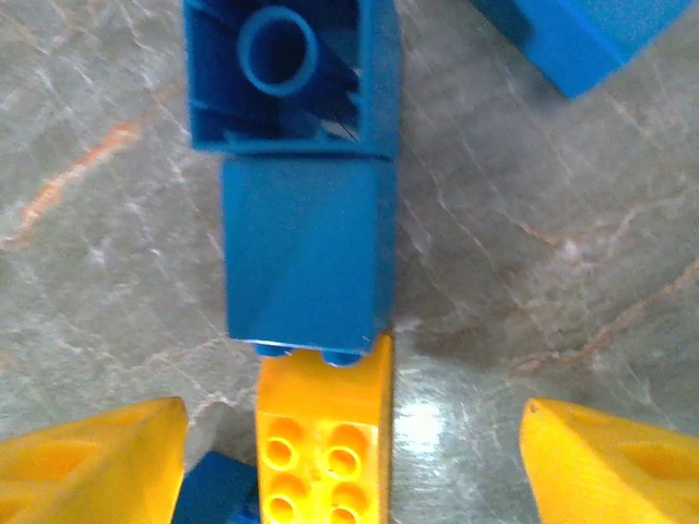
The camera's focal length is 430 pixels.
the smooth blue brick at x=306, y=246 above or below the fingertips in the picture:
above
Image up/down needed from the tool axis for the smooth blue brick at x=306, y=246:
up
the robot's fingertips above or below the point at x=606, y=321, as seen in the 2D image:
below
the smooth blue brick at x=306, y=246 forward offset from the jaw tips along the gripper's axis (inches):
0.3
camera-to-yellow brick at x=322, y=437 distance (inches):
4.0
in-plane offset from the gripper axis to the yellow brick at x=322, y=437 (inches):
left by 0.3, down by 0.4
